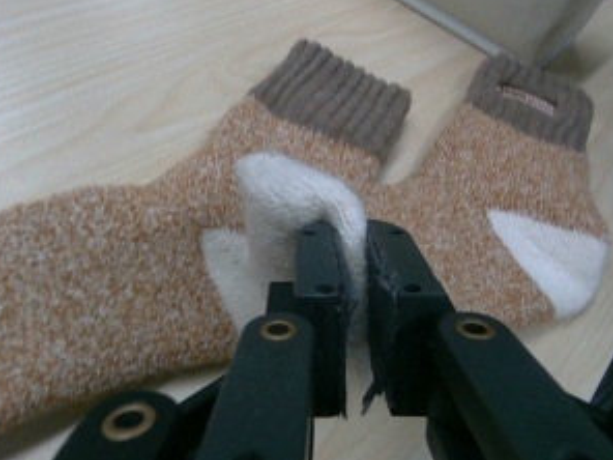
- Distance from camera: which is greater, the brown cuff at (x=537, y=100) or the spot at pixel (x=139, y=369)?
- The brown cuff at (x=537, y=100)
